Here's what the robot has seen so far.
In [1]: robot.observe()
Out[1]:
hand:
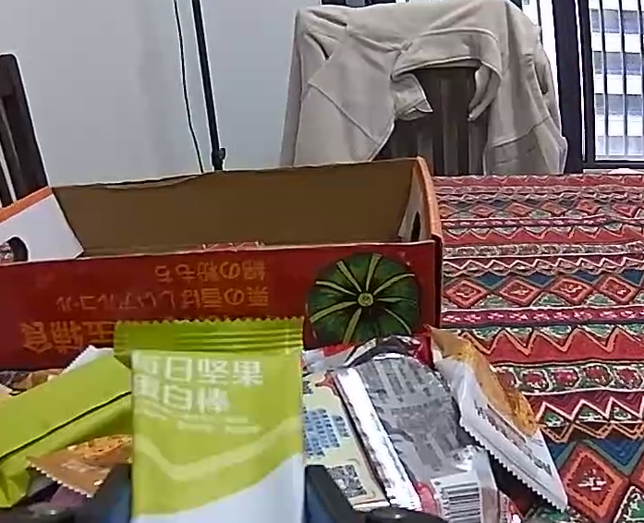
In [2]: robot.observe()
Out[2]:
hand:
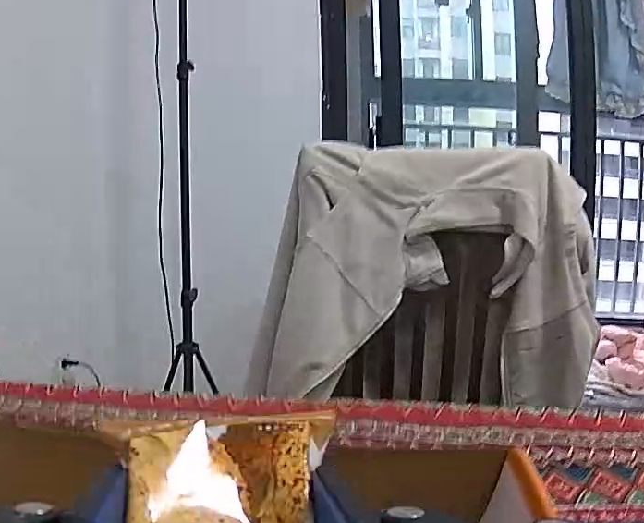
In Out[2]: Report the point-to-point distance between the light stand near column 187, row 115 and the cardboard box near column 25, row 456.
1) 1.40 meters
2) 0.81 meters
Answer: 1
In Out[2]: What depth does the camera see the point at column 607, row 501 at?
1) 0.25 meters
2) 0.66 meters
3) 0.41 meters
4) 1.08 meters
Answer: 3
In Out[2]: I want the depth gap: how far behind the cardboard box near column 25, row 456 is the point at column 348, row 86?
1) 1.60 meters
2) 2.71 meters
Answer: 1
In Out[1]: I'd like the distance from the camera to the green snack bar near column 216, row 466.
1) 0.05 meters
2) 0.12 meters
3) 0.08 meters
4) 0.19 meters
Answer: 2
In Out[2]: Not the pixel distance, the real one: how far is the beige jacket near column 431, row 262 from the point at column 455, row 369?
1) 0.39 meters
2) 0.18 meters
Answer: 2
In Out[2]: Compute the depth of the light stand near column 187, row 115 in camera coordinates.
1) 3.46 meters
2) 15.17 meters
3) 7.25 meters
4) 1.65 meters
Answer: 4
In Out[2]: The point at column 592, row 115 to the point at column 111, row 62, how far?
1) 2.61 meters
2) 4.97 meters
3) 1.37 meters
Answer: 3
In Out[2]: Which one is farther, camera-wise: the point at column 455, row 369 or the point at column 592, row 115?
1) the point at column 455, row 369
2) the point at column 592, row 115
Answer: 2
